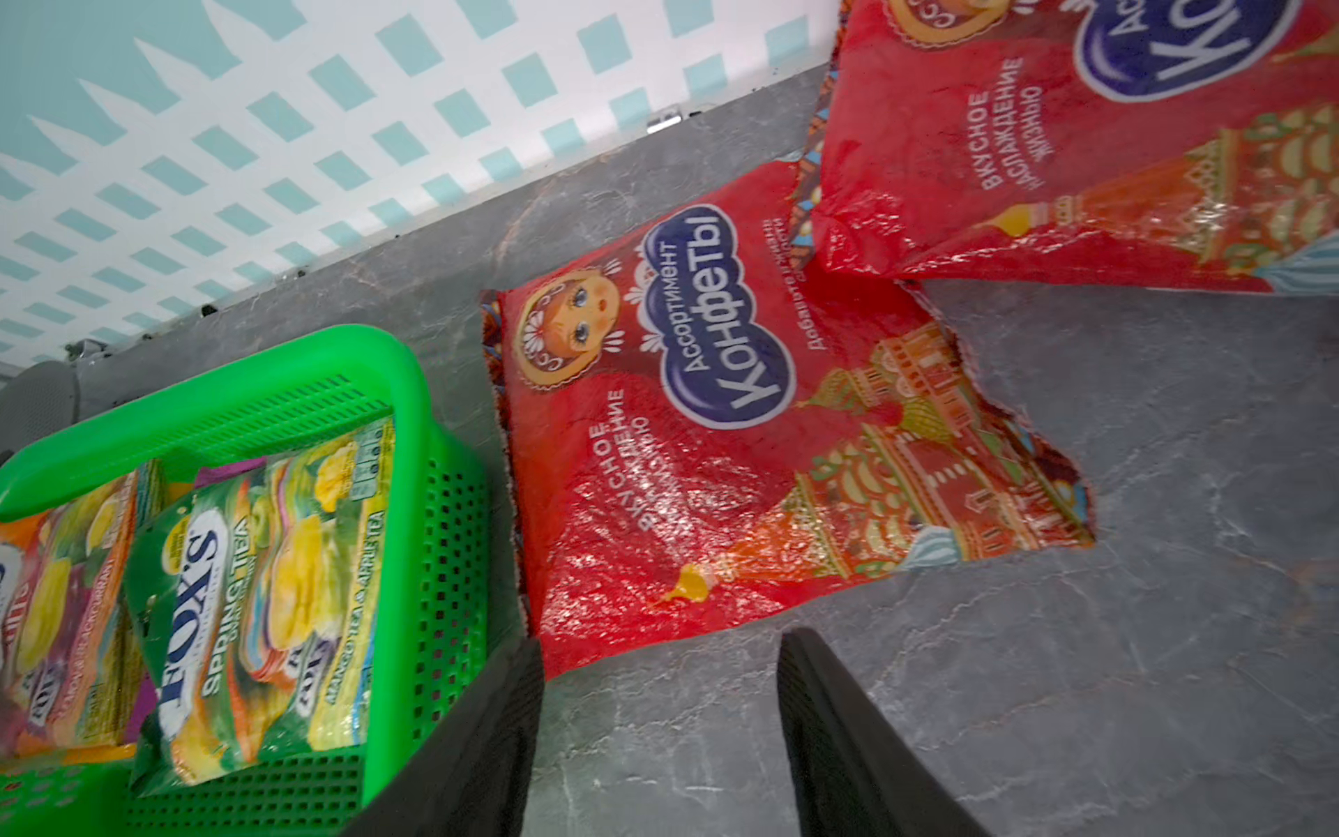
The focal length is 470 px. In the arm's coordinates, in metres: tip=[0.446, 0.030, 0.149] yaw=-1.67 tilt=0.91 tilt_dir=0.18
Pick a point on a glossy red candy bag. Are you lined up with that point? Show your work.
Glossy red candy bag: at (760, 446)
Spot straight below the gripper: (760, 643)
Gap right in the picture ≈ 0.013 m
Gap up in the picture ≈ 0.074 m
Picture right, in the arm's axes = (cos(yaw), sin(yaw)) = (cos(-1.67), sin(-1.67)) = (-0.099, -0.995)
Picture up, in the arm's axes = (-sin(yaw), cos(yaw)) = (0.995, -0.099)
Move = gap right × picture right + gap up × picture up = 0.013 × (-0.099, -0.995) + 0.074 × (0.995, -0.099) = (0.072, -0.020) m
New position = tip + move = (0.446, 0.030) + (0.072, -0.020) = (0.518, 0.010) m
Length of the move = √(0.072² + (-0.020)²) = 0.075 m
Lined up (within 0.02 m)? 0.075 ≥ 0.02, so no
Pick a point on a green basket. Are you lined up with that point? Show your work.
Green basket: at (337, 379)
Spot straight below the gripper: (760, 643)
Gap right in the picture ≈ -0.197 m
Gap up in the picture ≈ 0.115 m
Picture right, in the arm's axes = (cos(yaw), sin(yaw)) = (cos(-1.67), sin(-1.67)) = (-0.099, -0.995)
Picture up, in the arm's axes = (-sin(yaw), cos(yaw)) = (0.995, -0.099)
Move = gap right × picture right + gap up × picture up = -0.197 × (-0.099, -0.995) + 0.115 × (0.995, -0.099) = (0.134, 0.185) m
New position = tip + move = (0.446, 0.030) + (0.134, 0.185) = (0.580, 0.215) m
Length of the move = √(0.134² + 0.185²) = 0.228 m
Lined up (within 0.02 m)? 0.228 ≥ 0.02, so no
